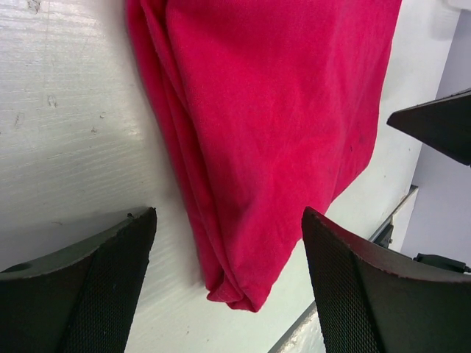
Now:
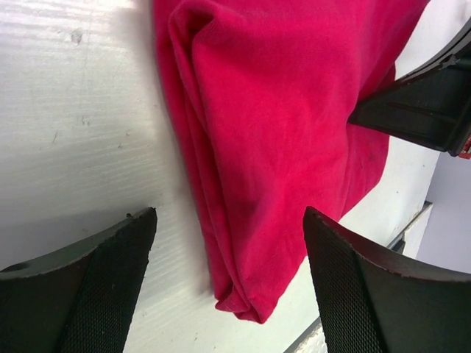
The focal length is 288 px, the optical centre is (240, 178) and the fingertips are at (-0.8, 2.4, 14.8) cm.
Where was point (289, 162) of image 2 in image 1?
[277, 144]
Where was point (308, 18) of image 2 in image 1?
out of view
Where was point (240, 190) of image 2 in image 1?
[227, 174]
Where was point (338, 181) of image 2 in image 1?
[328, 164]
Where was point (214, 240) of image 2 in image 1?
[202, 229]
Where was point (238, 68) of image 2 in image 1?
[217, 42]
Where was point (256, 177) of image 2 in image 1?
[243, 161]
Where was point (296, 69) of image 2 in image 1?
[282, 40]
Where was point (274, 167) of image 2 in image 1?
[262, 149]
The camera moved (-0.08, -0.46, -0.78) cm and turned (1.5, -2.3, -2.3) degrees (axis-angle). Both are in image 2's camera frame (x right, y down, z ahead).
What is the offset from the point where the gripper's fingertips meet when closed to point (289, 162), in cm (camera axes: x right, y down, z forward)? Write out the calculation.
Same point in image 1: (277, 144)
Lens distortion: small
Without the rotation = (277, 144) rotated by (-1.5, 2.3, 2.3) degrees = (290, 153)
Disparity in y = 153 - 162 = -9 px, too small to triangulate
Depth by eye: about 17.9 cm
Right of the camera = (x - centre x) * depth / focal length = (289 - 240) * 17.9 / 288 = 3.0 cm
Down from the camera = (y - centre y) * depth / focal length = (162 - 178) * 17.9 / 288 = -1.0 cm
From the fingertips = (right, down, depth) - fingertips = (3.0, -1.0, 17.9) - (-0.8, 2.4, 14.8) = (3.8, -3.4, 3.1) cm
Would the fingertips close on that exact spot? no
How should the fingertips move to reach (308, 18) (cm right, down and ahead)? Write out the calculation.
Same point in image 1: out of view, so can't triangulate
Depth by eye: about 14.1 cm
Right of the camera: about 3.4 cm
Down from the camera: about -8.0 cm
From the fingertips = (right, down, depth) - fingertips = (3.4, -8.0, 14.1) - (-0.8, 2.4, 14.8) = (4.2, -10.4, -0.7) cm
Would the fingertips close on that exact spot? no
